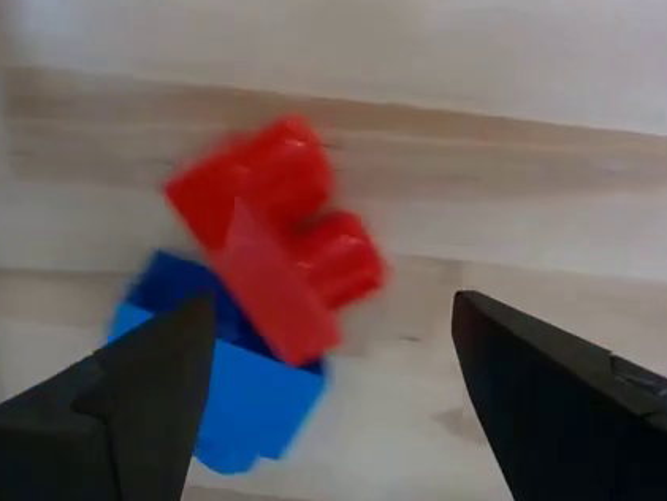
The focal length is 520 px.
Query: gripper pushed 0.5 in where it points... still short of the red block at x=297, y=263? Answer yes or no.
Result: yes
